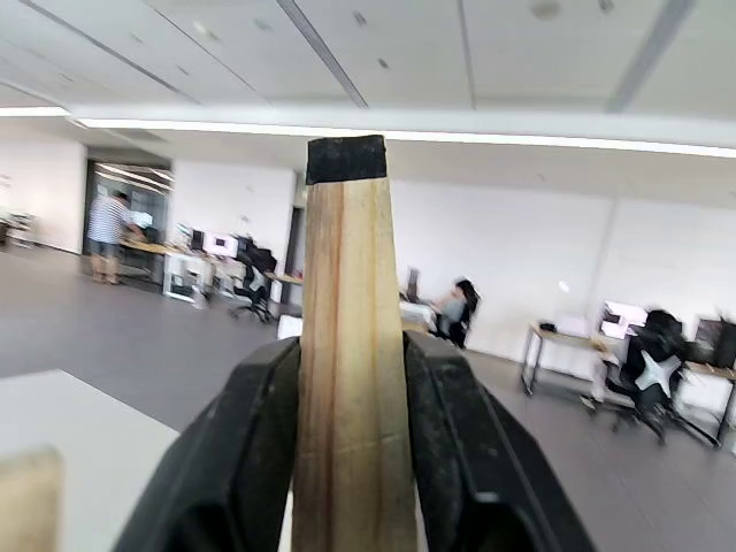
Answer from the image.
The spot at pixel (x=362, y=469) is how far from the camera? About 79 millimetres from the camera.
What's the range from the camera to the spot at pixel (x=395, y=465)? The depth is 79 millimetres.
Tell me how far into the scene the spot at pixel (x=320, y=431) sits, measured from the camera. That's 81 millimetres.
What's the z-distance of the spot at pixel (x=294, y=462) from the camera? Roughly 81 millimetres.
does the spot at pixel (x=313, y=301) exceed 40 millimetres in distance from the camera Yes
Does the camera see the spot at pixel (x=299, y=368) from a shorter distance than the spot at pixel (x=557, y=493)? No
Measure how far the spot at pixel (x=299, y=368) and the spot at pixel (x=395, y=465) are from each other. It's about 32 millimetres.
